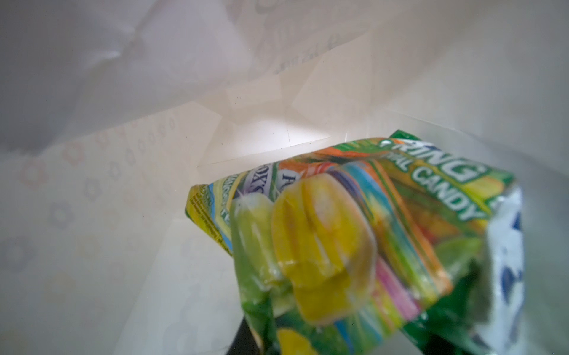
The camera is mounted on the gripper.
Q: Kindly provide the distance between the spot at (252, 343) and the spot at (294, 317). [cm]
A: 1.5 centimeters
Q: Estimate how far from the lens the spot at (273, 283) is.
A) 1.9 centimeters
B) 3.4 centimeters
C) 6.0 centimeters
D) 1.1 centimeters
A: C)
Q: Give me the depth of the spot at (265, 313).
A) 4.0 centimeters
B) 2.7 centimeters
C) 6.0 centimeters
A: C)
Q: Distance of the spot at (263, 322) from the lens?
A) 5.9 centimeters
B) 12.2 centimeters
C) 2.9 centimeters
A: A)
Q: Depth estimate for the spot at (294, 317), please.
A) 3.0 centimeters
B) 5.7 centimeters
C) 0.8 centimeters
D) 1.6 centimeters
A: B)
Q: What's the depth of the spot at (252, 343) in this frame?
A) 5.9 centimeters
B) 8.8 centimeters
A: A)
